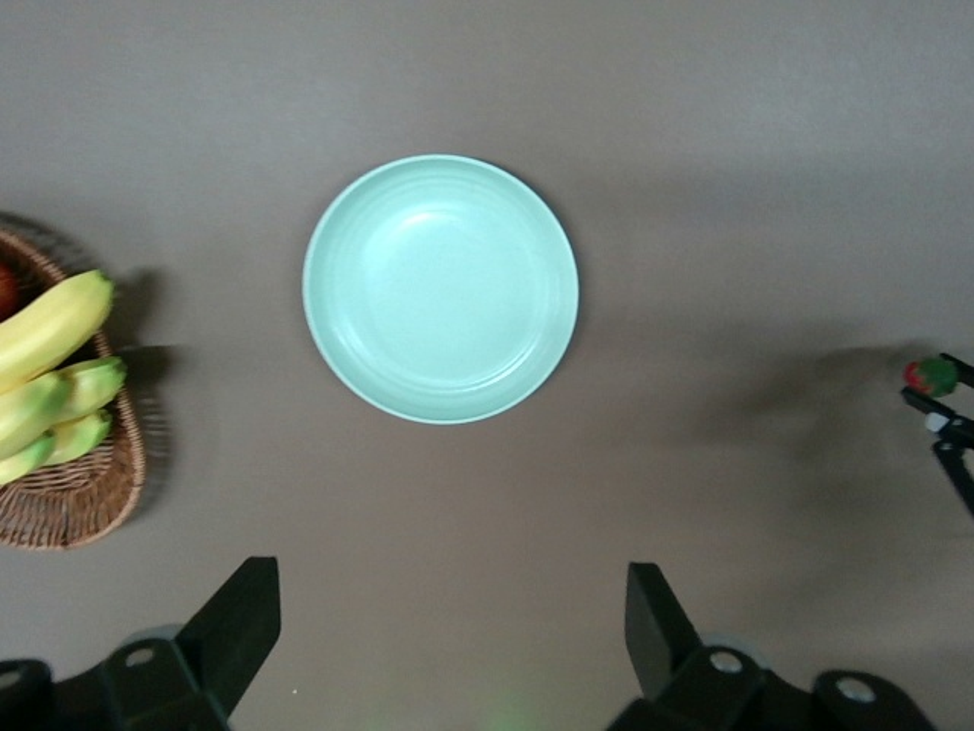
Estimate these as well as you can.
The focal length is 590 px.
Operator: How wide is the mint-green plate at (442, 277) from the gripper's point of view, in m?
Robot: 0.20 metres.
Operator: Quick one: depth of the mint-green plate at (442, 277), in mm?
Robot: 443 millimetres.
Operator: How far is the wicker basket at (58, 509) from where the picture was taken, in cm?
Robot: 50 centimetres.
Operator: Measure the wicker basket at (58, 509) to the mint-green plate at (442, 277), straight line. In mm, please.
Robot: 390 millimetres.
